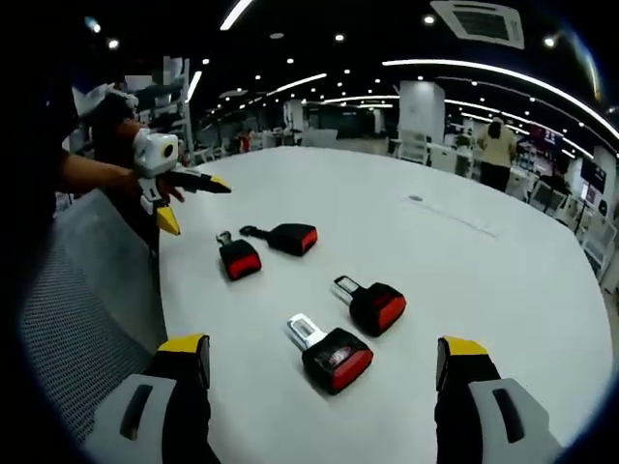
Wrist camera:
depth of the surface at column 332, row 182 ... 67.6 cm
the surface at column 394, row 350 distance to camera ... 18.4 cm
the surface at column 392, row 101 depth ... 498.2 cm
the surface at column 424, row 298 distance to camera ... 24.3 cm
